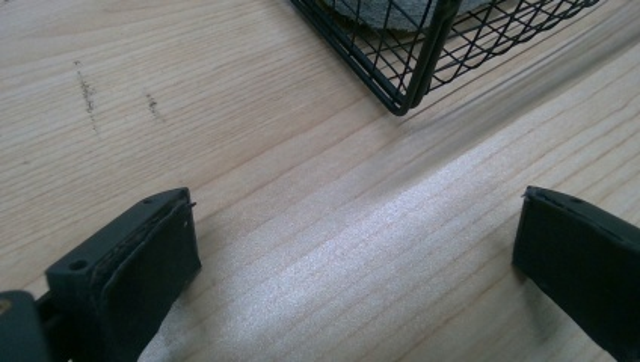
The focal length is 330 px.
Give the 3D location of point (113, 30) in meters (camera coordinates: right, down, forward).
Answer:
(-0.089, -0.065, 0.140)

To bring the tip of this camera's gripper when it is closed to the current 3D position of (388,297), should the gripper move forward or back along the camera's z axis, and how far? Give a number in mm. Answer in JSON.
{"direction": "back", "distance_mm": 22}

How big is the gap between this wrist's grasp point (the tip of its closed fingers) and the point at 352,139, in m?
0.022

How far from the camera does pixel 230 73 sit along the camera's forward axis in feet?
0.424

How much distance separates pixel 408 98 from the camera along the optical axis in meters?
0.099

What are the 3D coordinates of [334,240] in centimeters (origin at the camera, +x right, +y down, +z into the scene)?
(0.4, 1.8, 9.9)

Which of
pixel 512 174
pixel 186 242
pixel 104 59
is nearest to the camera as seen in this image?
pixel 186 242

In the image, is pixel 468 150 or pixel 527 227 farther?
pixel 468 150

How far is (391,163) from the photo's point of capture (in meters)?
0.111

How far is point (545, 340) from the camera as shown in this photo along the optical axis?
0.086m

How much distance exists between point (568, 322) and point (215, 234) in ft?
0.337

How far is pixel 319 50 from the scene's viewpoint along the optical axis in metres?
0.135

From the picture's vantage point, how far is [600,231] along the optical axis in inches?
2.49

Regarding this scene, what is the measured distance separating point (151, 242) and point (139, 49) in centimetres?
10.6

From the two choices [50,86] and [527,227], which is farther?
[50,86]

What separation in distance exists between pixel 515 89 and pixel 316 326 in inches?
4.43

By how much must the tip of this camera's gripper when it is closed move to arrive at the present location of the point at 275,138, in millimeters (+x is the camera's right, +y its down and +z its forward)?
(-25, -23, 2)

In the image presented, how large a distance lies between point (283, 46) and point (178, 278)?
0.101m

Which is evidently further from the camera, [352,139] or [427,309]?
[352,139]

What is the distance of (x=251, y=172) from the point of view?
0.359ft

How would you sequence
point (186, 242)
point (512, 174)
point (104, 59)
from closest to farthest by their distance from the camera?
1. point (186, 242)
2. point (512, 174)
3. point (104, 59)

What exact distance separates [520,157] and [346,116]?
61 millimetres

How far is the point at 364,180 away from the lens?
4.24 inches

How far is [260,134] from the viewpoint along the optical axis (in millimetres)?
116

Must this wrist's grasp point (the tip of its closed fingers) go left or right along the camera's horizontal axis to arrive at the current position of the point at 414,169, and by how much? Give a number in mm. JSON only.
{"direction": "right", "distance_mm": 22}

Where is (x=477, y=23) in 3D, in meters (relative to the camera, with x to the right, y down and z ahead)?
(0.069, -0.069, 0.142)

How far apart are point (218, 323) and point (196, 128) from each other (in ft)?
0.218
